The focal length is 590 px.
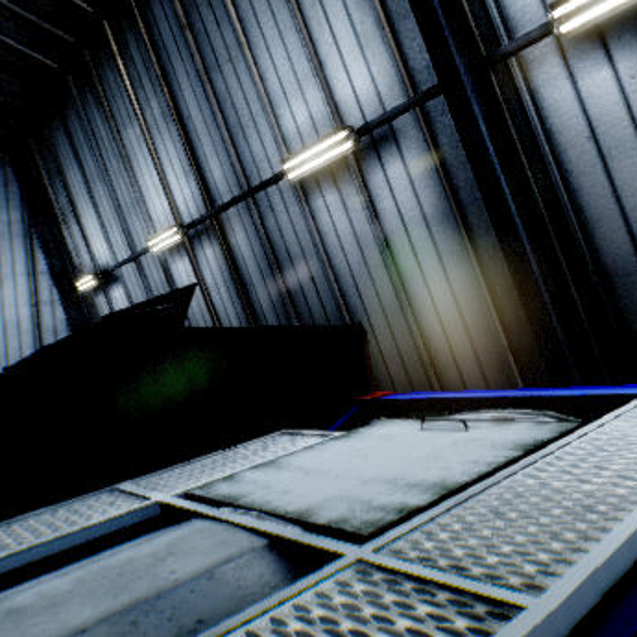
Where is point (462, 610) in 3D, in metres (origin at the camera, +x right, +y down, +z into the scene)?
(0.31, 0.60, 1.35)

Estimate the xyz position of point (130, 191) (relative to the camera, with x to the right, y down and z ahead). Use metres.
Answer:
(-4.48, -3.14, 14.24)

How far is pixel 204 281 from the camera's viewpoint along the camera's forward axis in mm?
13002

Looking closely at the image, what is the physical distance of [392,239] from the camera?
8258 mm

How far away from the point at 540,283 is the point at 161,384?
13.0ft

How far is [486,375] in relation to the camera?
7.92 m

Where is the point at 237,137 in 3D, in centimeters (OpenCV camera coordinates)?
(-143, -323, 1018)

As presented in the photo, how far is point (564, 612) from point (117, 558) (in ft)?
5.03

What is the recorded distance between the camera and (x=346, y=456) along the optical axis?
293 centimetres

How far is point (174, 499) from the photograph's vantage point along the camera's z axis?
283cm

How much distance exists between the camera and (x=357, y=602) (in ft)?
4.92

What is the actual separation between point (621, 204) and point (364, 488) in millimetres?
4709

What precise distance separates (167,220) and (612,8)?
10542 millimetres

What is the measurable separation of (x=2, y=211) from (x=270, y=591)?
64.5ft

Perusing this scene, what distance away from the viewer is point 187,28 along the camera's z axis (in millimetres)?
10087

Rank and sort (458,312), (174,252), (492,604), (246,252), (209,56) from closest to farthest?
(492,604)
(458,312)
(209,56)
(246,252)
(174,252)

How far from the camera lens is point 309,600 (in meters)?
1.57

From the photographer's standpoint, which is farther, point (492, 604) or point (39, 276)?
point (39, 276)

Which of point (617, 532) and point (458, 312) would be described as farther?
point (458, 312)

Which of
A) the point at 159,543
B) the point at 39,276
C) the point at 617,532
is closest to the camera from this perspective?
the point at 617,532

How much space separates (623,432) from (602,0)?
13.6 ft

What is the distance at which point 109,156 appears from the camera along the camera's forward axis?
47.4ft

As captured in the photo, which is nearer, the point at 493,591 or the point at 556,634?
the point at 556,634
